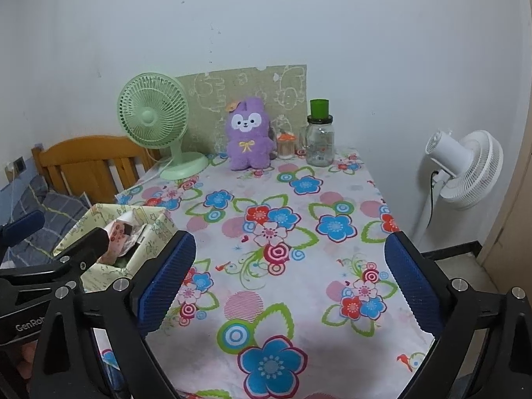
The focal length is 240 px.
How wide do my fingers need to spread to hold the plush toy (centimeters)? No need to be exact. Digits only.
12
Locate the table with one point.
<291, 289>
